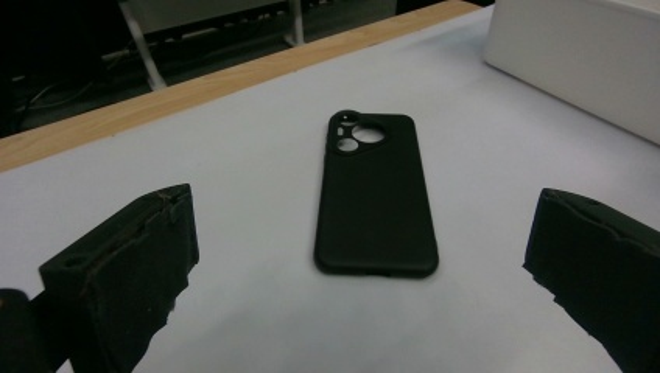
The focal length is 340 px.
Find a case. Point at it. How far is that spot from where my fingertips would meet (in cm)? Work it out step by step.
Where the fingertips would meet: at (358, 209), depth ≈ 11.4 cm
Case: at (379, 193), depth ≈ 24.2 cm
Ahead = object depth - fingertip depth = 24.2 - 11.4 = 12.8 cm
Right of the fingertips ≈ 2.5 cm
Down from the fingertips ≈ -0.3 cm
Straight-line distance = sqrt(ahead^2 + right^2 + down^2) = sqrt(12.8^2 + 2.5^2 + (-0.3)^2) = 13.0 cm
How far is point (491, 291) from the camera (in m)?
0.200
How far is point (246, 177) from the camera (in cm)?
27.0
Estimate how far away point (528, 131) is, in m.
0.305
